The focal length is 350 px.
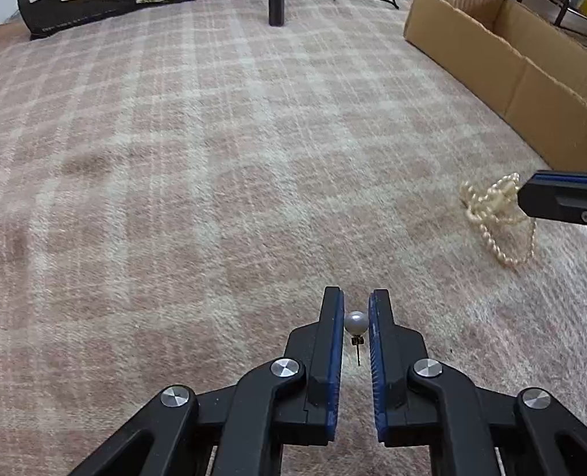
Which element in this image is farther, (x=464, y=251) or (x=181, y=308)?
(x=464, y=251)

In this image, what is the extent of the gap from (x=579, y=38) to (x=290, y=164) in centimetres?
268.7

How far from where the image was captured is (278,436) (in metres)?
0.066

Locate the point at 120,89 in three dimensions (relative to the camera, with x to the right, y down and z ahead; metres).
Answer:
(-0.136, -0.107, 0.231)

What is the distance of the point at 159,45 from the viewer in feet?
0.894

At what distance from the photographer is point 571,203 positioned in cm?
11.6

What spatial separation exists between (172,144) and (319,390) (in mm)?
176

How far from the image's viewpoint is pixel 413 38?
0.987 feet

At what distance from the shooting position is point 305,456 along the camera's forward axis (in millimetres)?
118

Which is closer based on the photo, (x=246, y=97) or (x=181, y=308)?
(x=181, y=308)

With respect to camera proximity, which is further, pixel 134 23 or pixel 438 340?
pixel 134 23

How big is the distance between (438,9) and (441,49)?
40mm

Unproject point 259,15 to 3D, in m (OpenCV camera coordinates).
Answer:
(-0.045, -0.233, 0.321)

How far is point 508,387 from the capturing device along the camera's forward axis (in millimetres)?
131

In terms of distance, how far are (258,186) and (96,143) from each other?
11.5cm

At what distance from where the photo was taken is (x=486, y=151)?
0.710ft

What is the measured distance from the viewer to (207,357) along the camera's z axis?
0.137m
